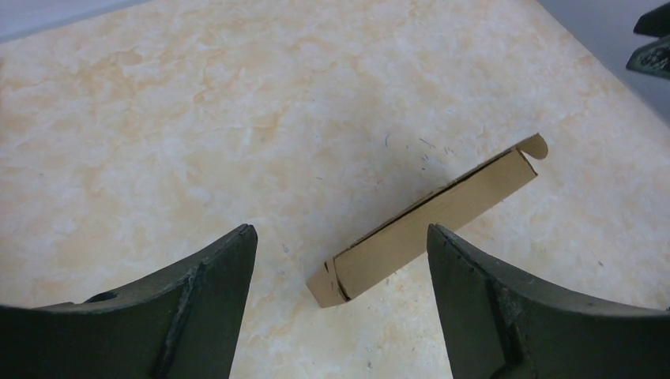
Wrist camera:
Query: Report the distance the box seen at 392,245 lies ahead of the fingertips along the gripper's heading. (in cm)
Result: 4.6 cm ahead.
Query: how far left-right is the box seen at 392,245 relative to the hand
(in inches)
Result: Looks like 1.5 in right.
